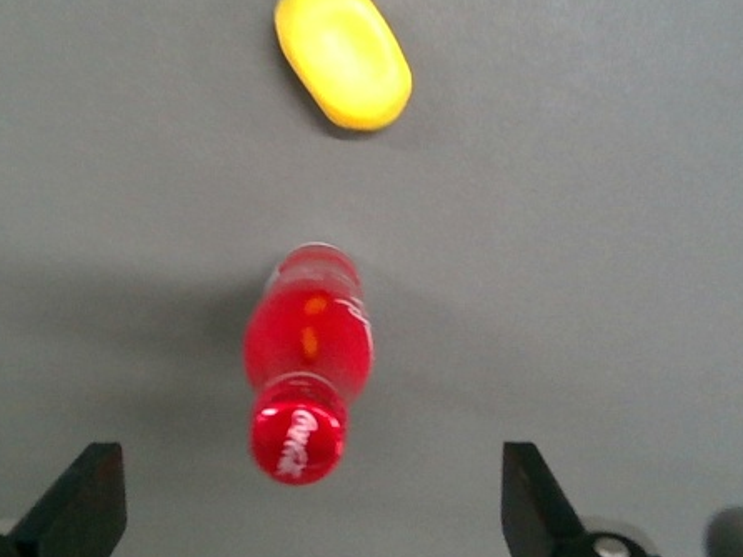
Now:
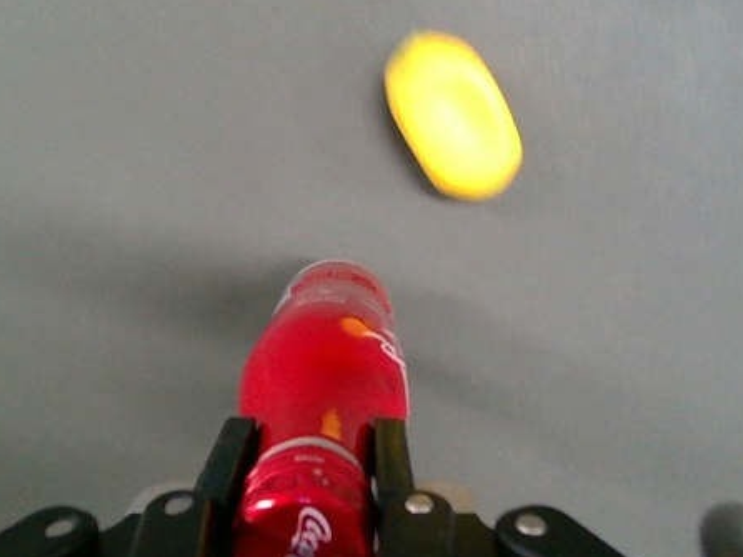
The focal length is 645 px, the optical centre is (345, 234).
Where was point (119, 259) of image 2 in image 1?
[20, 228]
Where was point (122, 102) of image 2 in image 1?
[6, 64]
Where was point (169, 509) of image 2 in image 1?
on the gripper
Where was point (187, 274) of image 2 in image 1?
[93, 236]
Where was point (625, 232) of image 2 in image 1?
[519, 154]
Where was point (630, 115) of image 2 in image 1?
[513, 41]
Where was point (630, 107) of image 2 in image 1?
[512, 33]
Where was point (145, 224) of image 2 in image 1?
[44, 189]
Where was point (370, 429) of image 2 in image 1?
on the gripper
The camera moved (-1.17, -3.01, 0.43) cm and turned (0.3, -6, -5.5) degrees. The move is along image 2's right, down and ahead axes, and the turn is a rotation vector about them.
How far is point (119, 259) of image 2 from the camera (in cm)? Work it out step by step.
Match in image 1: (20, 228)
Lens distortion: small
Without the rotation = (20, 228) rotated by (-0.3, 6, 5.5) degrees = (102, 205)
Parallax in y = 205 − 259 = -54 px
Pixels from centre = 205 − 234 = -29 px
Depth = (focal length × move down − pixels from centre × move ahead) / parallax = (645 × (-3.01) − (-29) × 0.43) / (-54) = (-1941.45 − (-12.47)) / (-54) = -1928.98 / (-54) = 35.7 cm
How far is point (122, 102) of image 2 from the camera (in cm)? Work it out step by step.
Match in image 1: (6, 64)
Lens distortion: small
Without the rotation = (6, 64) rotated by (-0.3, 6, 5.5) degrees = (105, 48)
Parallax in y = 48 − 102 = -54 px
Pixels from centre = 48 − 234 = -186 px
Depth = (focal length × move down − pixels from centre × move ahead) / parallax = (645 × (-3.01) − (-186) × 0.43) / (-54) = (-1941.45 − (-79.98)) / (-54) = -1861.47 / (-54) = 34.5 cm
